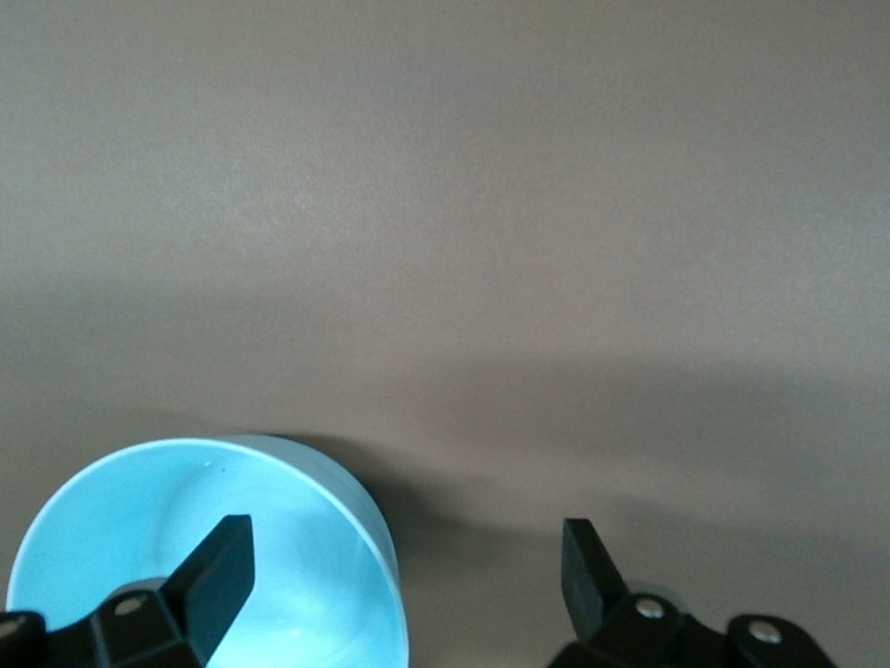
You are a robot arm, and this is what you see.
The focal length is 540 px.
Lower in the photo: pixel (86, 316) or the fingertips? the fingertips
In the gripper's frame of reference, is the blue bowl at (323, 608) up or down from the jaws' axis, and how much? down: 4.1 cm
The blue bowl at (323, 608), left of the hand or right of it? left
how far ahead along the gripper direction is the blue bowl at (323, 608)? 2.3 cm
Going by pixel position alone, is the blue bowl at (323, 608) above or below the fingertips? below
